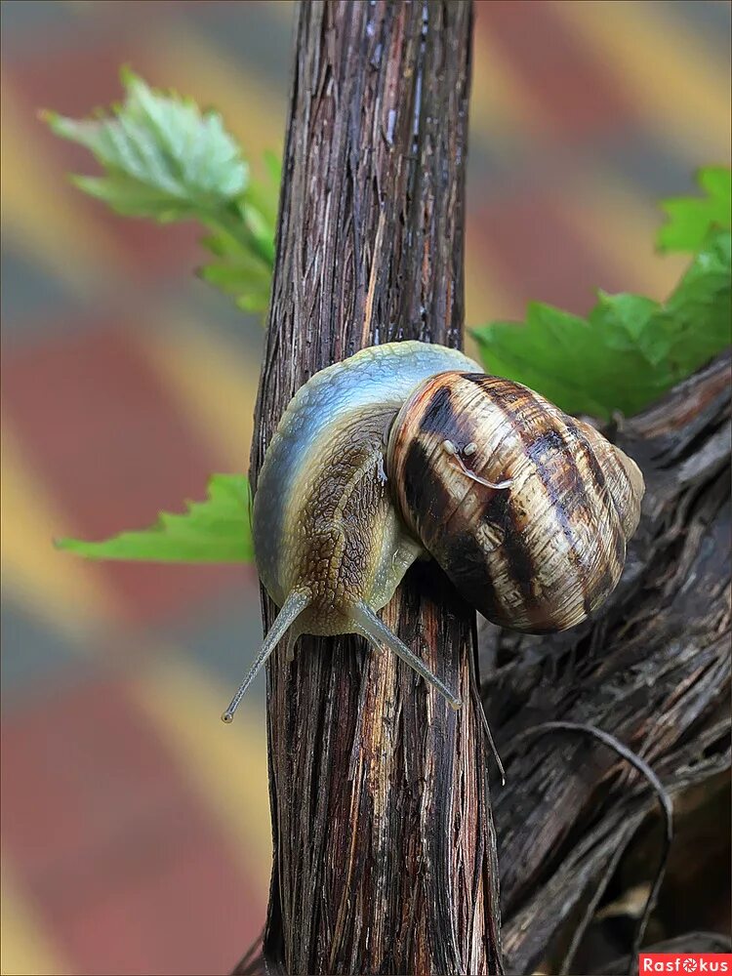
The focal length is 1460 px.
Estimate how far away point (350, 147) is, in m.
0.214
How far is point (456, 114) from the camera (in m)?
0.222
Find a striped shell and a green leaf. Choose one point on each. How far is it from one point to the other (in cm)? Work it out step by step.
Striped shell: at (513, 499), depth ≈ 19.4 cm
Green leaf: at (183, 181), depth ≈ 26.9 cm
Difference across the image ≈ 7.9 cm
Depth difference = 26.9 − 19.4 = 7.5 cm
Total distance = √(difference across the image² + depth difference²) = √(7.9² + 7.5²) = 10.9 cm
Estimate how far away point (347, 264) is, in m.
0.209
